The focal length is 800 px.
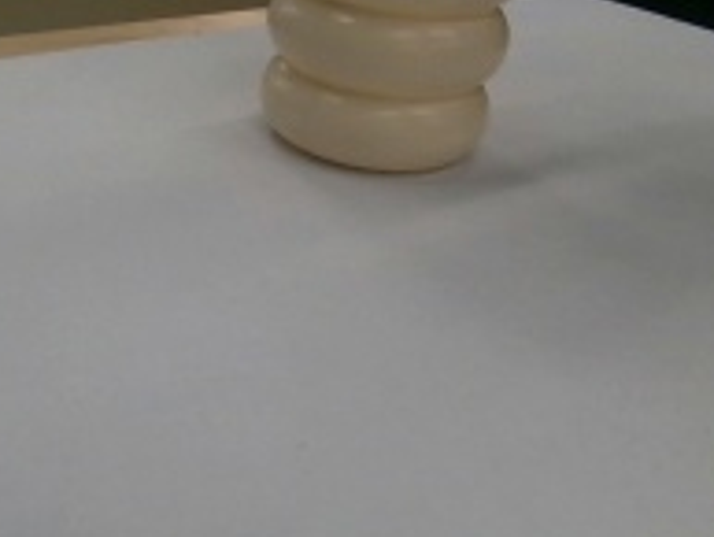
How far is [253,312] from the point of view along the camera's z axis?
9.61 inches

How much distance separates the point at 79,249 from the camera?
25.9cm

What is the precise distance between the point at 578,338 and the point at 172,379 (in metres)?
0.128

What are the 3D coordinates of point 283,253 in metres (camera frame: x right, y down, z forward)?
(-0.026, -0.005, 0.277)

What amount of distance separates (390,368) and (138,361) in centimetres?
7.2

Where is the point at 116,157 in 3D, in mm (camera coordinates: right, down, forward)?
(-100, -46, 324)

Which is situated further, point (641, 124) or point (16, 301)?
point (641, 124)

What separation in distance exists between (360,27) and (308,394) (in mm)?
163

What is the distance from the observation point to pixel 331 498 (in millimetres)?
186

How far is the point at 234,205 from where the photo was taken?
303mm

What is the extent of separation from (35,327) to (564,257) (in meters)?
0.188

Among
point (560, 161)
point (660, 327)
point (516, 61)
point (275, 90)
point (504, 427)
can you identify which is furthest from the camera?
point (516, 61)

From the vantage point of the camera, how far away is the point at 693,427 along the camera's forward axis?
0.230 meters

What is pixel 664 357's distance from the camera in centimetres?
25.8

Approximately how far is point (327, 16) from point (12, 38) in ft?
0.887

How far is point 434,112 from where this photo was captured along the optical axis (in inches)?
13.16

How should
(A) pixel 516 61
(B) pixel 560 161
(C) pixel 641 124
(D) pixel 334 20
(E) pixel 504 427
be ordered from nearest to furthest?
(E) pixel 504 427, (D) pixel 334 20, (B) pixel 560 161, (C) pixel 641 124, (A) pixel 516 61

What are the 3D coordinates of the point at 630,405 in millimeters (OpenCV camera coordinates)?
(76, 39, 234)

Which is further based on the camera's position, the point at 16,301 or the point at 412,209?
the point at 412,209

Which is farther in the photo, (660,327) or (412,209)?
(412,209)

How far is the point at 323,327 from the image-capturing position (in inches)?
9.59

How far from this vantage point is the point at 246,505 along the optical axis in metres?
0.179

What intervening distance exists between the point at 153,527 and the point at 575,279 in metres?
0.180
